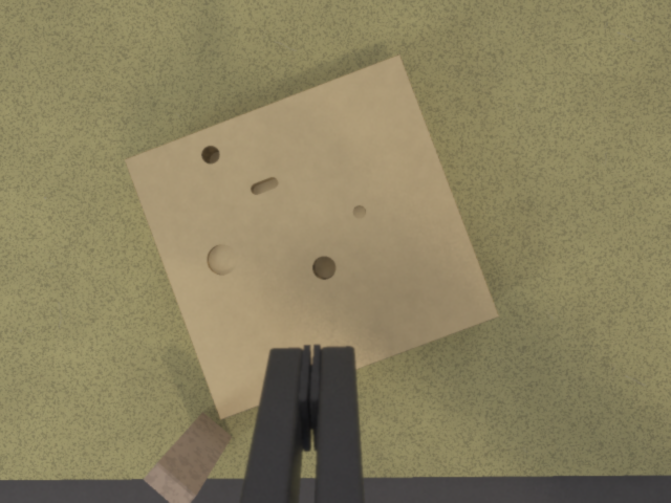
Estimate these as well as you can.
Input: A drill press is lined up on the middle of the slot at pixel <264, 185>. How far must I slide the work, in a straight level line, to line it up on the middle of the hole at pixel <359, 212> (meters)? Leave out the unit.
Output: 0.050
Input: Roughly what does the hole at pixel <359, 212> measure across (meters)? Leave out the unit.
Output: 0.007
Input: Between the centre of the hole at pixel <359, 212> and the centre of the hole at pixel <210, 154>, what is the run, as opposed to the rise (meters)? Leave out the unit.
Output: 0.081
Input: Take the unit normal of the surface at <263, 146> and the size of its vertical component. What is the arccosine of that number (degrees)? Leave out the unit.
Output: 0
